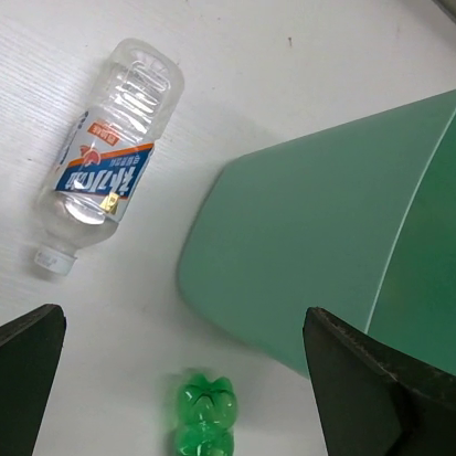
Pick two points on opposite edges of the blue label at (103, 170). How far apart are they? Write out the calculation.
Real span ≈ 6.0 cm
Edges: (64, 170), (141, 170)
Span in pixels = 141 - 64 = 77 px
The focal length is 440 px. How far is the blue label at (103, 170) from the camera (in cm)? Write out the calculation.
Distance = focal length * real span / span in pixels = 440 * 6.0 / 77 = 34.3 cm
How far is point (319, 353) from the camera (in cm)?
13.1
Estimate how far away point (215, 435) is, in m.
0.418
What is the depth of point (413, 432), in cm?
7.5
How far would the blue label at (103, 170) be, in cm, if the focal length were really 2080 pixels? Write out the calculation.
Distance = focal length * real span / span in pixels = 2080 * 6.0 / 77 = 162.1 cm
